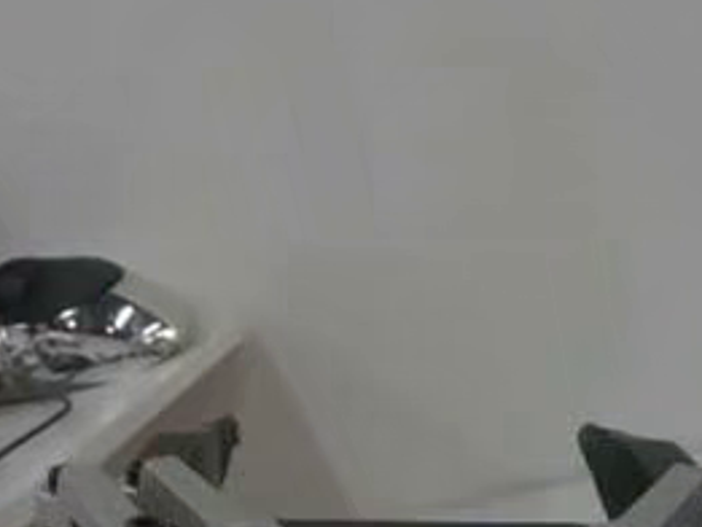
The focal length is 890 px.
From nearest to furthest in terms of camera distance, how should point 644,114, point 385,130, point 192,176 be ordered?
1. point 644,114
2. point 385,130
3. point 192,176

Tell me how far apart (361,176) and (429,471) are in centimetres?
25.9

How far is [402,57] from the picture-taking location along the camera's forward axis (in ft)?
2.281

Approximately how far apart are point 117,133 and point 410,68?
26.6 centimetres

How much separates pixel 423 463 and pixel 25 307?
357mm

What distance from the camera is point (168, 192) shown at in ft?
2.533

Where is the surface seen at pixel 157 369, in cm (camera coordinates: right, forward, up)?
(-14.8, 69.1, -8.1)

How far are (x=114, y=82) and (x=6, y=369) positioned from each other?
10.23 inches

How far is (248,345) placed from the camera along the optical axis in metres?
0.783

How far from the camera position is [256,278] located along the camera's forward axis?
768mm

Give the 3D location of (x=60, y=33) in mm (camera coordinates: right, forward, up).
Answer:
(-252, 766, 200)

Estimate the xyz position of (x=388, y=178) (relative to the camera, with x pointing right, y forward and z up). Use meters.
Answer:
(0.031, 0.719, 0.069)

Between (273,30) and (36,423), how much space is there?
35.0 cm

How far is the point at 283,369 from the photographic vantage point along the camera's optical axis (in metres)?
0.779

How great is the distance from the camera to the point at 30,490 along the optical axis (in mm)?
476

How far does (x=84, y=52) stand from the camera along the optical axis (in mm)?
764

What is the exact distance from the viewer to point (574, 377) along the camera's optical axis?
715 mm

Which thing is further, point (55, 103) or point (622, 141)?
point (55, 103)

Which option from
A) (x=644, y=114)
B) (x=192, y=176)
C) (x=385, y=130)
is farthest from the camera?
(x=192, y=176)

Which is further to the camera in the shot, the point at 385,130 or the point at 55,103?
the point at 55,103

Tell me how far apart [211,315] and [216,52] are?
22.8 centimetres

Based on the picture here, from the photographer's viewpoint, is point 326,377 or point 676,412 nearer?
point 676,412

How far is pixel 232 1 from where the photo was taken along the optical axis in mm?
721
